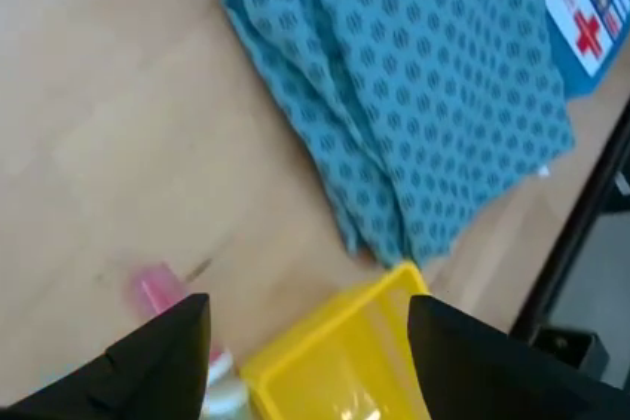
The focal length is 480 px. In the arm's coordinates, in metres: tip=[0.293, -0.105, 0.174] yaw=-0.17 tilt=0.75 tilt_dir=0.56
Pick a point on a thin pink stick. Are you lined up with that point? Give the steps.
Thin pink stick: pixel (153, 285)
Where the gripper would land, going straight down: (95, 304)
Gap right in the picture ~ 0.030 m
Gap up in the picture ~ 0.009 m
Picture right, in the arm's axes = (cos(yaw), sin(yaw)) = (cos(-0.17), sin(-0.17)) = (0.986, -0.169)
Picture up, in the arm's axes = (-sin(yaw), cos(yaw)) = (0.169, 0.986)
Move = gap right * picture right + gap up * picture up = 0.030 * (0.986, -0.169) + 0.009 * (0.169, 0.986) = (0.031, 0.004) m
New position = tip + move = (0.293, -0.105) + (0.031, 0.004) = (0.324, -0.101) m
Distance to move = sqrt(0.031**2 + 0.004**2) = 0.031 m
Lined up (within 0.02 m)? 0.031 >= 0.02, so no
